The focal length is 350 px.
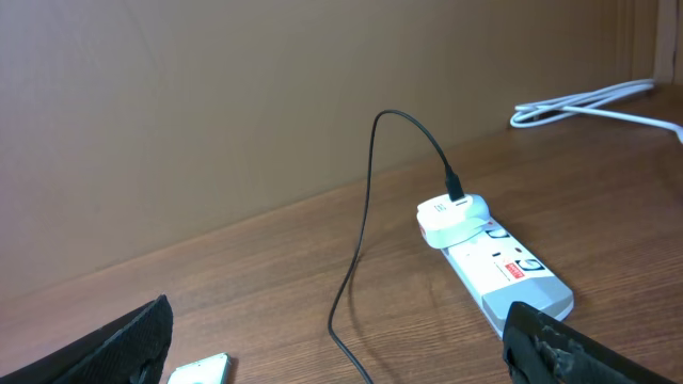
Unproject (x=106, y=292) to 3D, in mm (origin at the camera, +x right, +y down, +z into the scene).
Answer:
(-402, 176, 594)

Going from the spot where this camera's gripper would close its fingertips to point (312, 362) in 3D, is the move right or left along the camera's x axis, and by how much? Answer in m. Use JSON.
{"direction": "left", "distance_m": 0.024}

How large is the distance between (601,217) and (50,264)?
0.91 m

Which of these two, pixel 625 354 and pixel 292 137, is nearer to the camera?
pixel 625 354

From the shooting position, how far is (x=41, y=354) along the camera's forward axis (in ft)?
1.61

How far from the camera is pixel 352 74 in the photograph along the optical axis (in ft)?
1.84

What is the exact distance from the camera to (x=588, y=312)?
0.872 ft

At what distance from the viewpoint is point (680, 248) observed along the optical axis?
286 mm

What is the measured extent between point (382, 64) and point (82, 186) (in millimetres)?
569

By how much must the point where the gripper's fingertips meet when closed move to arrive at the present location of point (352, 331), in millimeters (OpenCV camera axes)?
(14, 100, 237)

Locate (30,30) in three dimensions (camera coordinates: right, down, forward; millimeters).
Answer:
(-457, -239, 510)

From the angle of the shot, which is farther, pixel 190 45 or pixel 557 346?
pixel 190 45

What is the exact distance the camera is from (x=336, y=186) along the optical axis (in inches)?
25.28

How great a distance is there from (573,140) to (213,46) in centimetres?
55.5

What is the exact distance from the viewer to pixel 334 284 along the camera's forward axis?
1.315 ft

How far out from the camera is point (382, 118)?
0.59 m

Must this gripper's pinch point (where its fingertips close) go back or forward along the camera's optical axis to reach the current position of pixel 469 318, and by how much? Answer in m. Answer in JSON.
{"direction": "forward", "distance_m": 0.203}

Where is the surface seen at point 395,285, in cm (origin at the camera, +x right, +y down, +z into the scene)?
(6.0, 9.9, 36.5)

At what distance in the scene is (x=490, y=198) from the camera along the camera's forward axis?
0.44 metres

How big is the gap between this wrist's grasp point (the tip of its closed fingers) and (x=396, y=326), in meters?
0.25

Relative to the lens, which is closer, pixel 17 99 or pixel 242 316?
pixel 242 316

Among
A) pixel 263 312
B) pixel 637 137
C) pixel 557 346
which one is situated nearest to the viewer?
pixel 557 346

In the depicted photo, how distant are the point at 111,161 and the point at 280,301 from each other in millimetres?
422

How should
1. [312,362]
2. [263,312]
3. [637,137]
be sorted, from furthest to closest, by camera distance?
[637,137], [263,312], [312,362]

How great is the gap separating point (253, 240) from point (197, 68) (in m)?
0.29

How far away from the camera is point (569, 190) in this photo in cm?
40.0

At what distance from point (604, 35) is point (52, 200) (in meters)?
0.99
